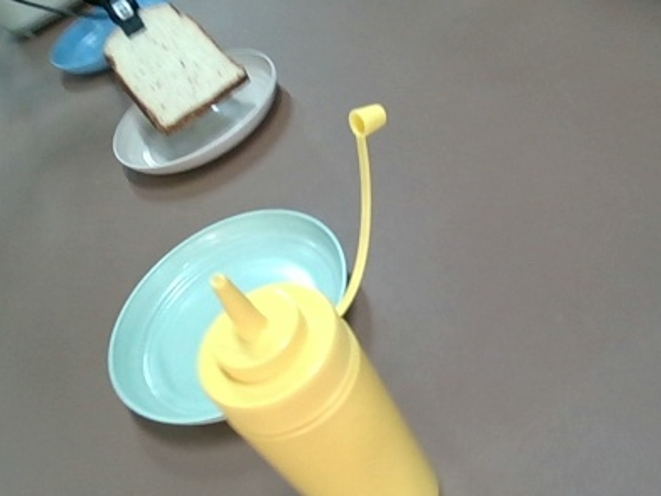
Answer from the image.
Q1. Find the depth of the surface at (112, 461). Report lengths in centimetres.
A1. Estimated at 46 cm.

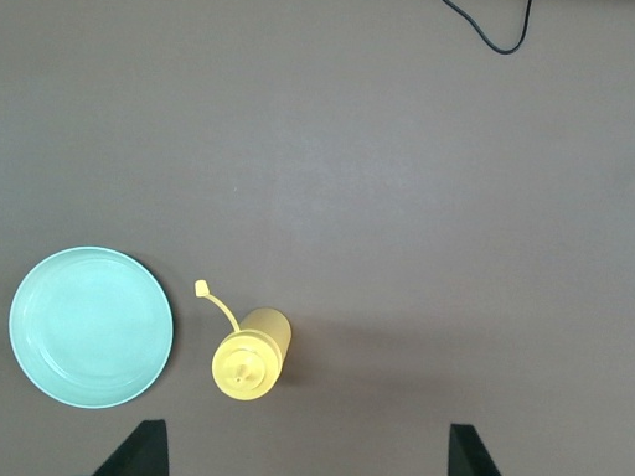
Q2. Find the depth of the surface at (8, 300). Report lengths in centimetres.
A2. Estimated at 62 cm.

